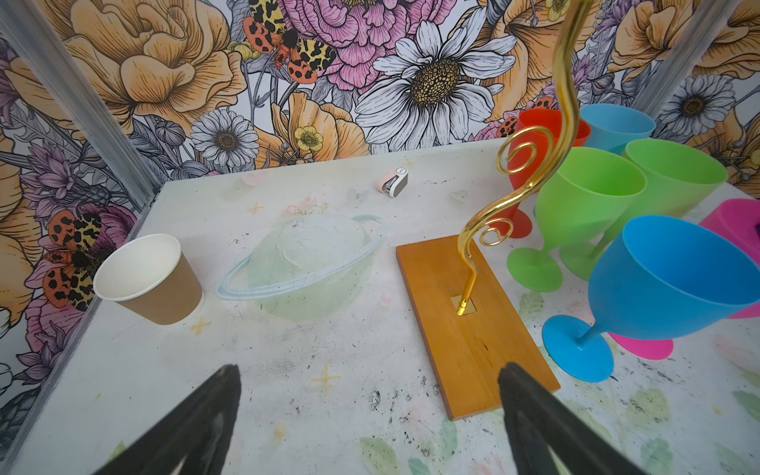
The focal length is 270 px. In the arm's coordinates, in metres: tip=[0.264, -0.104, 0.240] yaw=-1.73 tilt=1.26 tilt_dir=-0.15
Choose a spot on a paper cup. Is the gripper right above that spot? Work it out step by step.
Paper cup: at (146, 272)
Where the gripper would land: (374, 469)
Offset right in the image ~ -0.291 m
Offset up in the image ~ 0.181 m
Image right, in the arm's axes = (cos(yaw), sin(yaw)) = (cos(-1.73), sin(-1.73)) = (-0.159, -0.987)
Image up, in the arm's axes = (-sin(yaw), cos(yaw)) = (0.987, -0.159)
Move = offset right * image right + offset up * image up = -0.291 * (-0.159, -0.987) + 0.181 * (0.987, -0.159) = (0.225, 0.258) m
Target = tip + move = (0.264, -0.104) + (0.225, 0.258) = (0.489, 0.154) m
Distance to move = sqrt(0.225**2 + 0.258**2) = 0.342 m
Lined up (within 0.02 m)? 0.342 >= 0.02, so no
